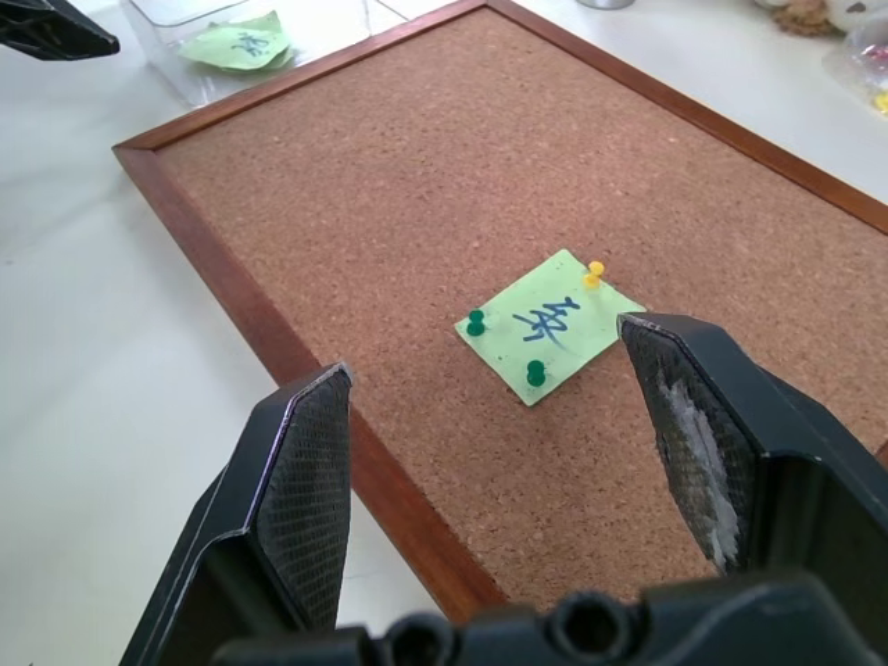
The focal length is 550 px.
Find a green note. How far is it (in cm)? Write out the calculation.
Pixel: (550, 319)
Edge pixels: (519, 280), (585, 364)
Size in the image = sqrt((585 - 519)^2 + (364 - 280)^2) = 107 px
True size ≈ 5.1 cm
Depth = focal length * true size / size in the image = 550 * 5.1 / 107 = 26.2 cm
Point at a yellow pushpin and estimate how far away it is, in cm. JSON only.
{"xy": [597, 269], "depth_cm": 25.5}
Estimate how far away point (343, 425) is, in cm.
10.2
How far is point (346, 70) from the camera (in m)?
0.360
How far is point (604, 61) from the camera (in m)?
0.368
